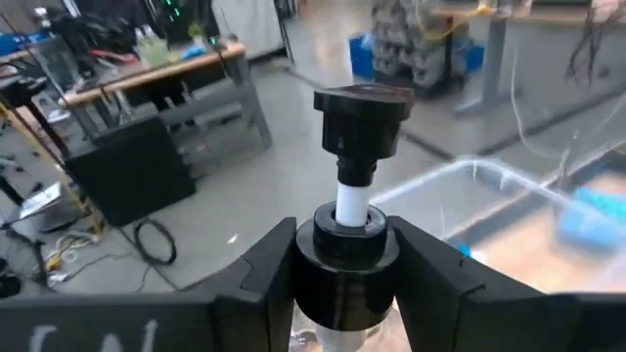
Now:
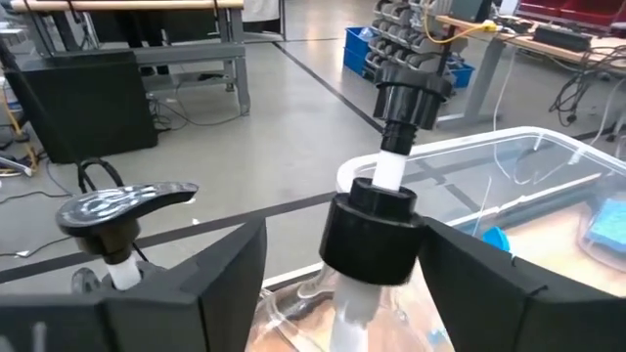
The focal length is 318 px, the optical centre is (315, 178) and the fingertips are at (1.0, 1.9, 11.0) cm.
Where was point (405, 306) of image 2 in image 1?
[382, 344]
